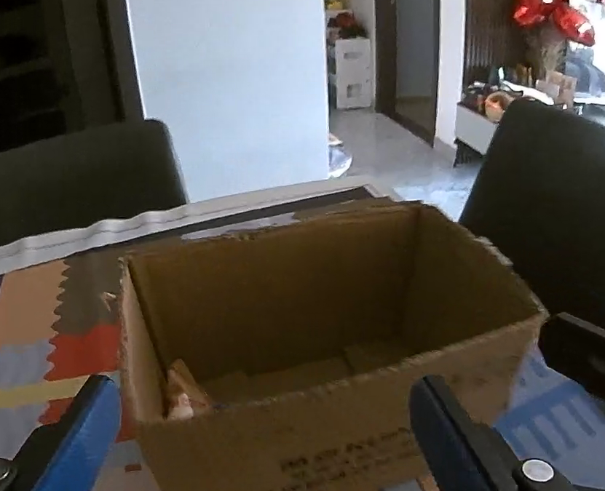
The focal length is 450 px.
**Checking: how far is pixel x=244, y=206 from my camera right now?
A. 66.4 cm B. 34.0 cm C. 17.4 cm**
A

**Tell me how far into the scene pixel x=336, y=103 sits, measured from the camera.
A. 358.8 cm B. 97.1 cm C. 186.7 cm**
A

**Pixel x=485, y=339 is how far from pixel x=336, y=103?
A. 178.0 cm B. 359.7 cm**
B

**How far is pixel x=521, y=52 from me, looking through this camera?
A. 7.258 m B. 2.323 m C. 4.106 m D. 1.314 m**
B

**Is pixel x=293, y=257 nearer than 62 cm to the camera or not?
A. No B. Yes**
B

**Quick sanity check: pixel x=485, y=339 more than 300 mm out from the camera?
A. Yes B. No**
B

